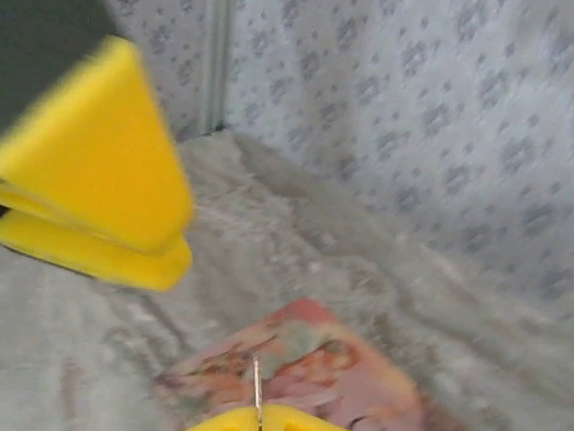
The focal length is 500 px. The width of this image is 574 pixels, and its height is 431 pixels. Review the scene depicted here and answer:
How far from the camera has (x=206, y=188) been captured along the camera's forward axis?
0.781 m

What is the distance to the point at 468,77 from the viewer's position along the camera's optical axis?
65.8 cm

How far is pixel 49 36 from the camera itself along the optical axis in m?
0.086

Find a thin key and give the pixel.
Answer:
(257, 386)

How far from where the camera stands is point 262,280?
0.624 m

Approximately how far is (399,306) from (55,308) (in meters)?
0.405

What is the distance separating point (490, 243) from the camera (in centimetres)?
70.2

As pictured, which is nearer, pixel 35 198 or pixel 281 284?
pixel 35 198

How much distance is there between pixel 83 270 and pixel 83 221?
0.229 ft

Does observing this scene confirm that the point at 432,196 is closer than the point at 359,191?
Yes

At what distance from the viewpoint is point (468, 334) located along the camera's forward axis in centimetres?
60.2

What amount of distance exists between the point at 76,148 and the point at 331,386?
0.360m

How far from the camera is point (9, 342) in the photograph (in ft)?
1.593

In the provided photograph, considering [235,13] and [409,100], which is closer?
[409,100]

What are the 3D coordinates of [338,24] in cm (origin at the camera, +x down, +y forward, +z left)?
(-28.3, 76.4, -7.5)

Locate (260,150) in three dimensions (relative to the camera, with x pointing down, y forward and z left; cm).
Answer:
(-11.7, 91.1, 5.0)

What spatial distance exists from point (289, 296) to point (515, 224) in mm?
314

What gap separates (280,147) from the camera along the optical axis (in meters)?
0.923
